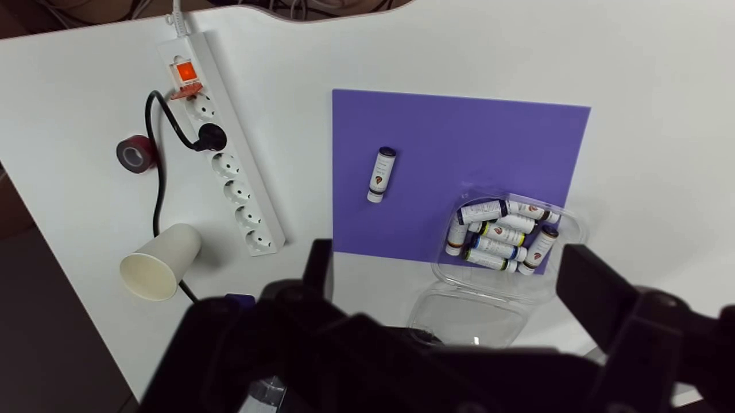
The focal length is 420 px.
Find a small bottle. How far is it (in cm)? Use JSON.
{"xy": [382, 176], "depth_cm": 57.8}
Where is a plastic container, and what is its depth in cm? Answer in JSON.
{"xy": [579, 226], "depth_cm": 59.7}
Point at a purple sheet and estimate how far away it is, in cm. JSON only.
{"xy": [414, 132], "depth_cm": 56.4}
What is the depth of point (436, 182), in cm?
59.5
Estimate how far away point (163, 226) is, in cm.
70.0
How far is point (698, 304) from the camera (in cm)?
63.4
